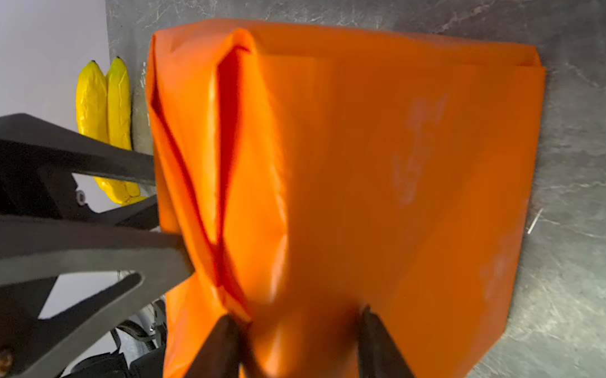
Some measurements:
Tell me the distance from the camera to the surface at (482, 1).
15.6 centimetres
Tell me the distance from the camera to the surface at (425, 100).
9.8 centimetres
Tell me the distance from the camera to the surface at (531, 20).
14.5 centimetres
Tell me the distance from the camera to the surface at (601, 251).
15.2 centimetres
